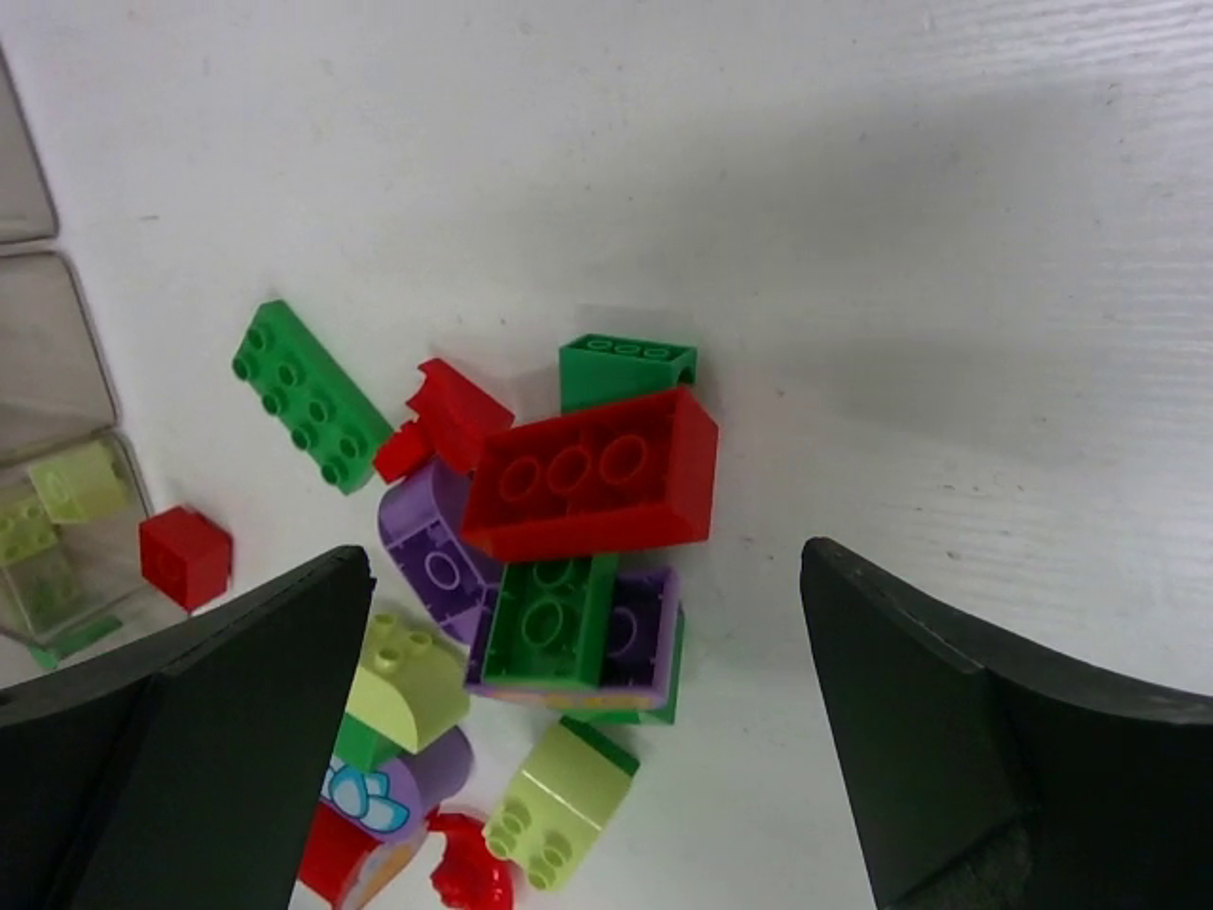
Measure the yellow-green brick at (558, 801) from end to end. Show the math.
Real size ≈ 4.9 cm
Opposite edges: (518, 863), (602, 737)
Apparent size = √((602 − 518)² + (863 − 737)²) = 151 px
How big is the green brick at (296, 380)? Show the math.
Real size ≈ 6.2 cm
Opposite edges: (250, 327), (371, 468)
Apparent size = √((371 − 250)² + (468 − 327)²) = 186 px
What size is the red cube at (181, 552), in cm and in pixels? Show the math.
Real size ≈ 4.3 cm
Opposite edges: (142, 522), (226, 587)
Apparent size = √((226 − 142)² + (587 − 522)²) = 106 px
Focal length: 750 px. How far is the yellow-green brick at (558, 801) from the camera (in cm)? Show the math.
Depth = focal length × real size / apparent size = 750 × 4.9 / 151 = 24.3 cm
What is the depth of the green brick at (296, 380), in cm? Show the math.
Depth = focal length × real size / apparent size = 750 × 6.2 / 186 = 25.0 cm
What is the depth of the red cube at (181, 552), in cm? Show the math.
Depth = focal length × real size / apparent size = 750 × 4.3 / 106 = 30.4 cm
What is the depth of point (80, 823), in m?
0.069
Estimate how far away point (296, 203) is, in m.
0.233
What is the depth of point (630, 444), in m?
0.178
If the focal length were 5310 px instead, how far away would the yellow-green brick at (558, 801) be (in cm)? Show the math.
Depth = focal length × real size / apparent size = 5310 × 4.9 / 151 = 172.3 cm
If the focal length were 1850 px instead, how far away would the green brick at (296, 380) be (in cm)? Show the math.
Depth = focal length × real size / apparent size = 1850 × 6.2 / 186 = 61.7 cm
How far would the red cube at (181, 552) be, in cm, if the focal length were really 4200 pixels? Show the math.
Depth = focal length × real size / apparent size = 4200 × 4.3 / 106 = 170.4 cm
